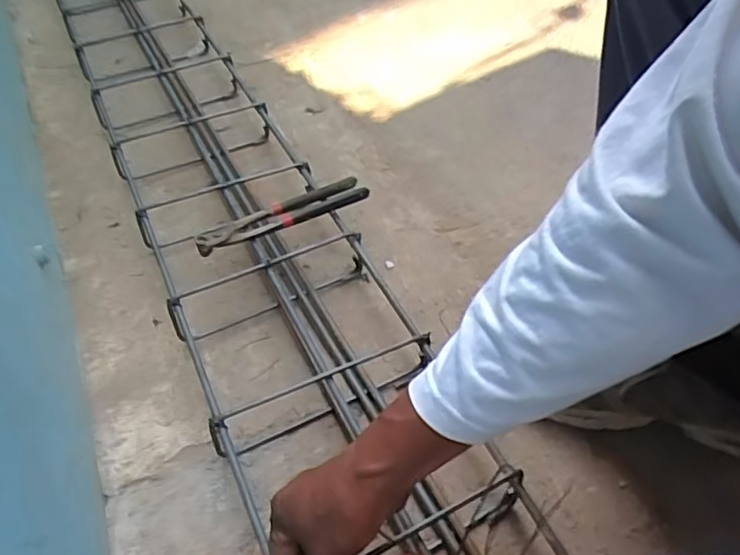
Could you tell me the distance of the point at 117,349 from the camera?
27.64 inches

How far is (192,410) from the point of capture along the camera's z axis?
64.3 centimetres

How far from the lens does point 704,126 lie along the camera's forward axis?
0.280 m

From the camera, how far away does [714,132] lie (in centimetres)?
27.9

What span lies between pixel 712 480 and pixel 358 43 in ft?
2.828

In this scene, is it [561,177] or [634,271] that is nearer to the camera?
[634,271]

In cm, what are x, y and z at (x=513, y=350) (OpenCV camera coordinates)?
(8.2, 4.2, 35.4)

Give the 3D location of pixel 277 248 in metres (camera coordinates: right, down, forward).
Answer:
(-0.113, -0.035, 0.727)

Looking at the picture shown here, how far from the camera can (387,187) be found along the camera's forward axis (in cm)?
88.9

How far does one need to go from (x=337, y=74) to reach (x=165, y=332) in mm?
581

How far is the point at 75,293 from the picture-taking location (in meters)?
0.754

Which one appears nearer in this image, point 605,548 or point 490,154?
point 605,548

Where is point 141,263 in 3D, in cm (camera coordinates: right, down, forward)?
(-31.2, -1.9, 79.8)

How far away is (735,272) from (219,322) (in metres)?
0.553

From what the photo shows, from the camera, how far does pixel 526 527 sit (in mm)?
563

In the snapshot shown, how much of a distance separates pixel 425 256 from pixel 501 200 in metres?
0.137

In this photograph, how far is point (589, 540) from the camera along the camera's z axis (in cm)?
56.5

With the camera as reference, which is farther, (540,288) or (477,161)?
(477,161)

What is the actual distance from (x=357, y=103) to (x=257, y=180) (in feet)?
0.927

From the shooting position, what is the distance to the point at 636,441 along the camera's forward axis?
0.612m

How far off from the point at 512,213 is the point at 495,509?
1.290 ft

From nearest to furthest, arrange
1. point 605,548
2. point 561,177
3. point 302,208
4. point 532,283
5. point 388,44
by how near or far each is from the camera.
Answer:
1. point 532,283
2. point 605,548
3. point 302,208
4. point 561,177
5. point 388,44

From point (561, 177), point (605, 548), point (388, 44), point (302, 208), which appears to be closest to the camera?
point (605, 548)
